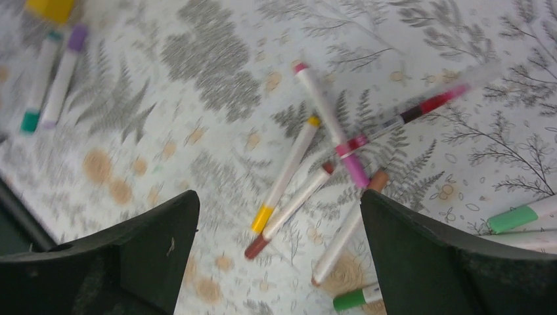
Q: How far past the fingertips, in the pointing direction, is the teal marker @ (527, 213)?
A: 1.1 inches
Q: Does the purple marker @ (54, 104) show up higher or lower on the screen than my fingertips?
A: higher
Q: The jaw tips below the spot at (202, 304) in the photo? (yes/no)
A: no
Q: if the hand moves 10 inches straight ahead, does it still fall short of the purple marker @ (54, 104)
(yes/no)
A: no
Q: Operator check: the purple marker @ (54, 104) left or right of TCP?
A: left
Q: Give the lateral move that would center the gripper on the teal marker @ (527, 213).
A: 7.7 inches to the right
